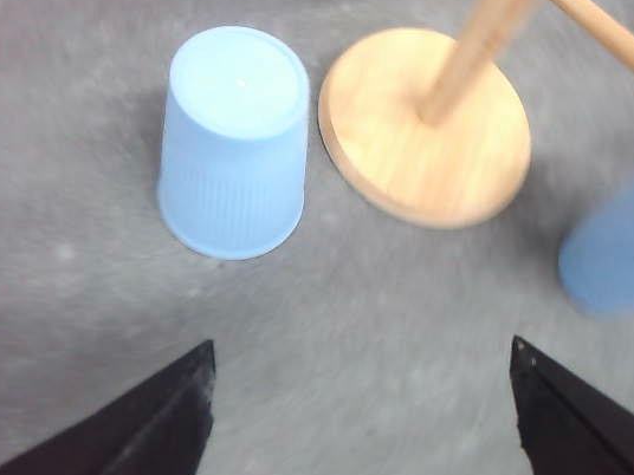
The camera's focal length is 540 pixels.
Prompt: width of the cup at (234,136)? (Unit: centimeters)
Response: 7 centimeters

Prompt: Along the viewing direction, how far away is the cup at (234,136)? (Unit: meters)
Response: 0.23 meters

